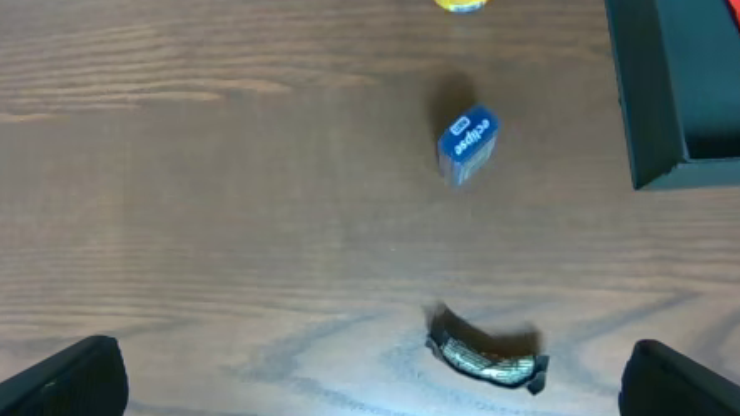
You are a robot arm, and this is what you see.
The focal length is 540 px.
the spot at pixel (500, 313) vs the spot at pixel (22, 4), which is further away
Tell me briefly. The spot at pixel (22, 4) is farther.
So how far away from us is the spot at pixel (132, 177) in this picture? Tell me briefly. Depth: 45.0 centimeters.
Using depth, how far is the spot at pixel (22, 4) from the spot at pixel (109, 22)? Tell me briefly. It comes to 9.8 centimeters.
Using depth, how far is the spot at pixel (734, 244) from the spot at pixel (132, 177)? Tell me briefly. About 46.0 centimeters, straight-line.
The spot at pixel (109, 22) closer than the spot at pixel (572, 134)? no
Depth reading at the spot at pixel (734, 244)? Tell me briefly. That's 37.8 centimeters.
